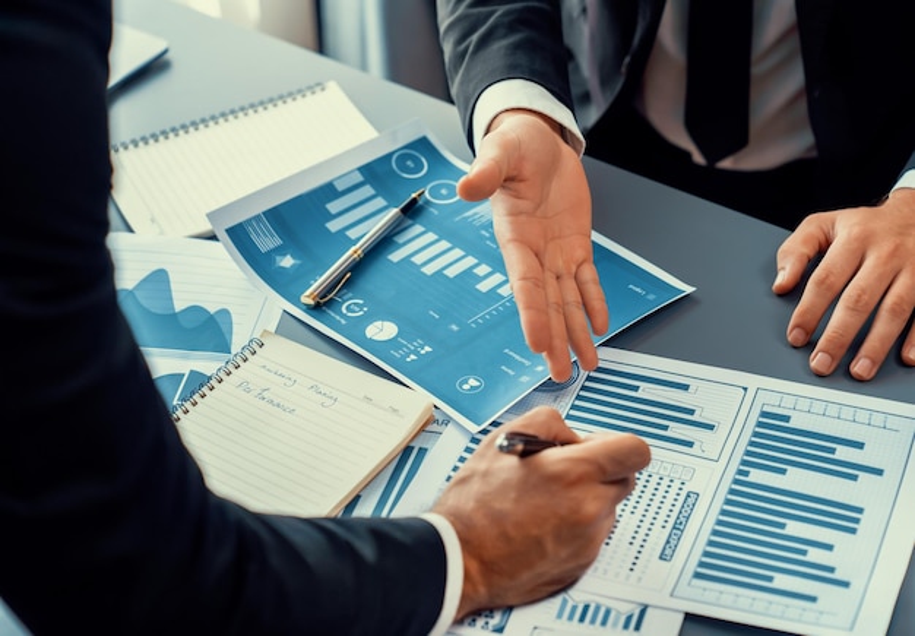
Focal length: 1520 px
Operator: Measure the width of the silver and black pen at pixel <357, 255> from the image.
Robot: 10 mm
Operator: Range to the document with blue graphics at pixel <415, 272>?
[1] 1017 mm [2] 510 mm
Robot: 1
